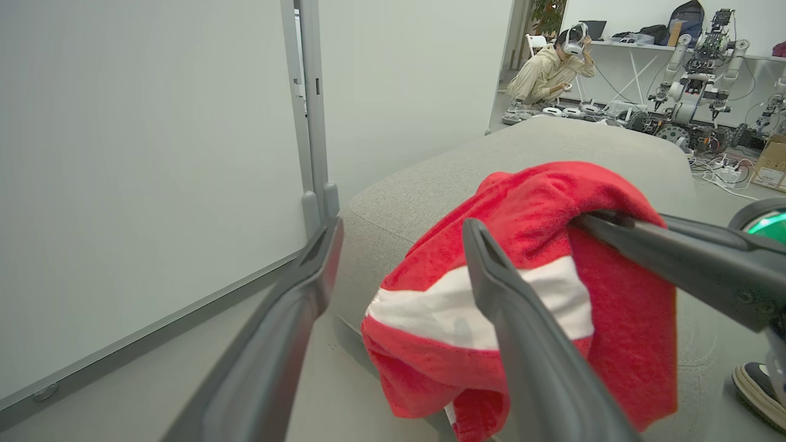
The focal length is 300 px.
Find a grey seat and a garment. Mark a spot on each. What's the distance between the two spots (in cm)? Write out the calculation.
Grey seat: at (402, 204), depth ≈ 50.4 cm
Garment: at (547, 71), depth ≈ 253.7 cm
Difference across the image ≈ 189.2 cm
Depth difference = 253.7 − 50.4 = 203.3 cm
Total distance = √(difference across the image² + depth difference²) = √(189.2² + 203.3²) = 277.7 cm
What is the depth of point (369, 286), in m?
0.490
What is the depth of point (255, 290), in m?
0.804
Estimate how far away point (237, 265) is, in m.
0.731
